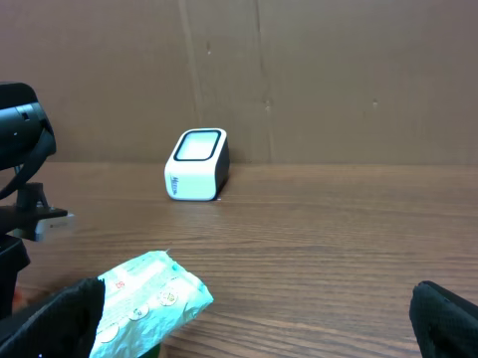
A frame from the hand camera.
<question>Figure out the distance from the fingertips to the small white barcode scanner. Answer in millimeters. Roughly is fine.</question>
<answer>441</answer>
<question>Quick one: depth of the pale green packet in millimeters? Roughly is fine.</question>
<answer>218</answer>
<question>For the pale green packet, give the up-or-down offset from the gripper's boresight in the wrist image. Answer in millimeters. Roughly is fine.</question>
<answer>93 down</answer>
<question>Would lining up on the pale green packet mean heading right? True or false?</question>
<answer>false</answer>
